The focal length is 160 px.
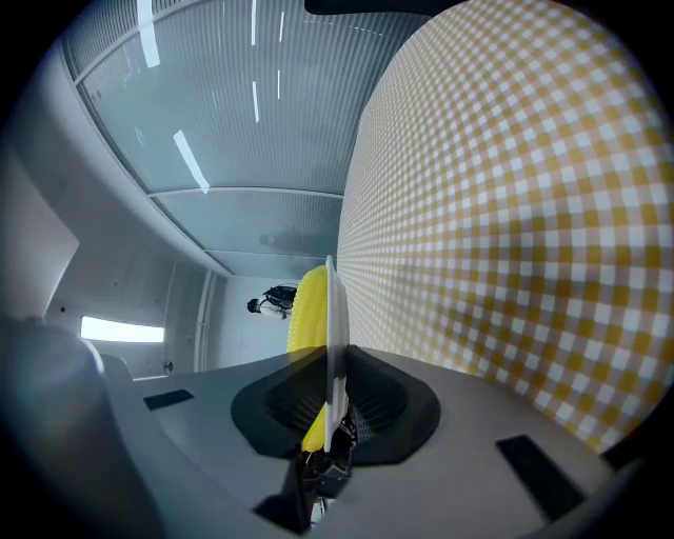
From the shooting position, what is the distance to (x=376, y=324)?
1.085 ft

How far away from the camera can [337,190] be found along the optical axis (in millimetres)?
1014

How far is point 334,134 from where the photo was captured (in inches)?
25.77

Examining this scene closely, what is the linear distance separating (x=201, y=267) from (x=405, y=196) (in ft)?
10.81

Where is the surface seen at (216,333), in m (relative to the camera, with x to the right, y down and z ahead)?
(-2.315, 1.221, 2.466)

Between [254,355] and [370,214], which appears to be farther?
[254,355]

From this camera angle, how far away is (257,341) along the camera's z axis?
2.60 meters

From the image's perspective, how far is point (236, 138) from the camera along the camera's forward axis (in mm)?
616

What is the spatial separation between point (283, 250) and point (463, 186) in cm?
189.2

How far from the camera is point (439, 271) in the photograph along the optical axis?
0.17m

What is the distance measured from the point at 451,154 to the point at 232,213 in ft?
4.96

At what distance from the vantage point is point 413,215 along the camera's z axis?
223mm

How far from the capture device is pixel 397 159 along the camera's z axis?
0.27m

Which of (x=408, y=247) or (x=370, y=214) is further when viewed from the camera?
(x=370, y=214)

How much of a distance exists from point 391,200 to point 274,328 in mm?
3013

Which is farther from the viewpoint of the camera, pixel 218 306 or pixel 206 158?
pixel 218 306

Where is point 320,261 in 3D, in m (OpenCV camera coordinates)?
(-0.246, -0.098, 2.161)
